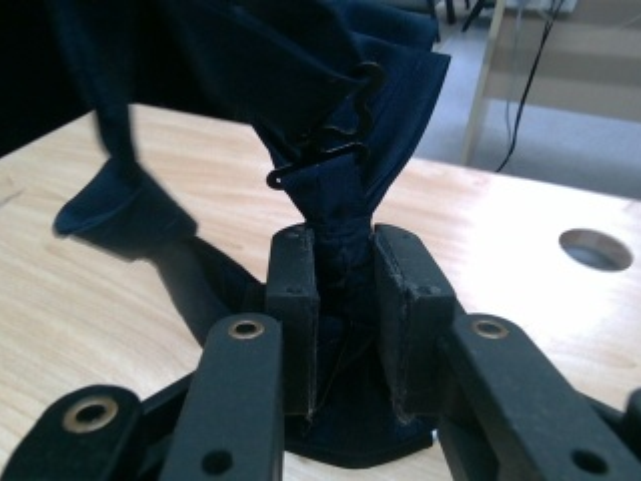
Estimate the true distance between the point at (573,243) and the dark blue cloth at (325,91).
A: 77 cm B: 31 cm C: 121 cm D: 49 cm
B
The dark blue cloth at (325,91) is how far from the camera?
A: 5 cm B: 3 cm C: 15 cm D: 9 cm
D
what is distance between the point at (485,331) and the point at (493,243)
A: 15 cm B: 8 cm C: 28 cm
C
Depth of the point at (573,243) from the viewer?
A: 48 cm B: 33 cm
B
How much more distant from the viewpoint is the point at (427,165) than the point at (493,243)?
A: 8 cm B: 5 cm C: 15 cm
A
